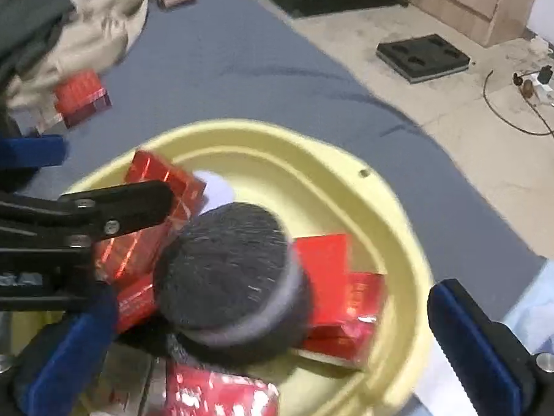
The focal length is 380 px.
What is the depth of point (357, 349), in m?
0.184
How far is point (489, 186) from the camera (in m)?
0.905
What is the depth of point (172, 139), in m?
0.309
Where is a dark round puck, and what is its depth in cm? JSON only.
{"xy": [231, 277], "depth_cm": 15.4}
